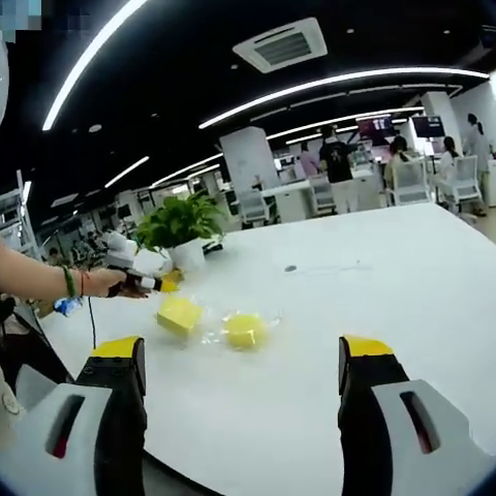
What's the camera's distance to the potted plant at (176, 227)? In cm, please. 76.9 cm
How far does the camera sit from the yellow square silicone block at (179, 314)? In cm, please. 46.4 cm
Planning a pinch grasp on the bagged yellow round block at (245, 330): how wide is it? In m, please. 0.077 m
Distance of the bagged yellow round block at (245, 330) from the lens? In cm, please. 38.4 cm
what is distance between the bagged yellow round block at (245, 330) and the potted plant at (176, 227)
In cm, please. 50.5 cm
